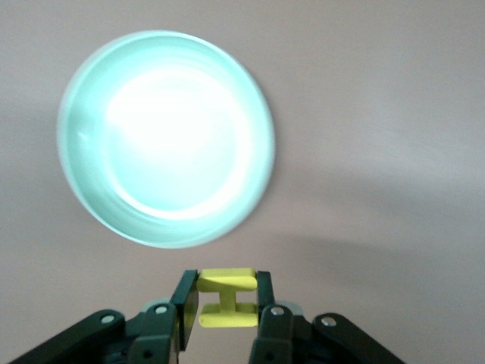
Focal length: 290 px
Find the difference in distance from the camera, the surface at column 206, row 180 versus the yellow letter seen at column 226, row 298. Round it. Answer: Estimated 14 centimetres.
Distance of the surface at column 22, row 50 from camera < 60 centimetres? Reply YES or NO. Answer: YES
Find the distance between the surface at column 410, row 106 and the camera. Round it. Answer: Somewhere near 28 centimetres.
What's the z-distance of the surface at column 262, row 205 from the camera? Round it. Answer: Looks like 30 centimetres.
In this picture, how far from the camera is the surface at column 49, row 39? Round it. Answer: 29 centimetres from the camera.
